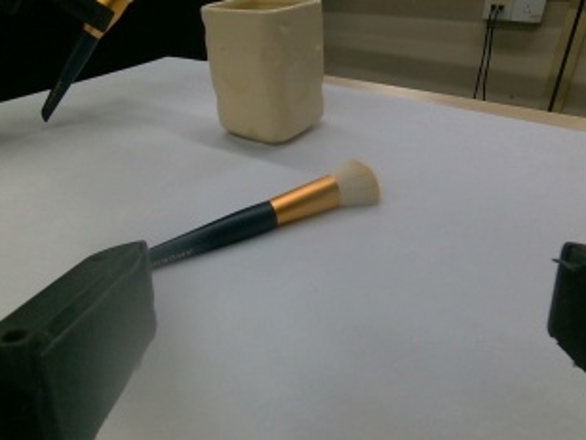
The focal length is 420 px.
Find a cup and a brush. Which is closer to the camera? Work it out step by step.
Cup: pixel (261, 33), depth ≈ 30.7 cm
Brush: pixel (345, 187), depth ≈ 27.0 cm
Depths: 27.0 < 30.7
Closer to the camera: brush
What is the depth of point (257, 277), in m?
0.23
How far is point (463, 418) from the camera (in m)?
0.16
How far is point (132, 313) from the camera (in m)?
0.08
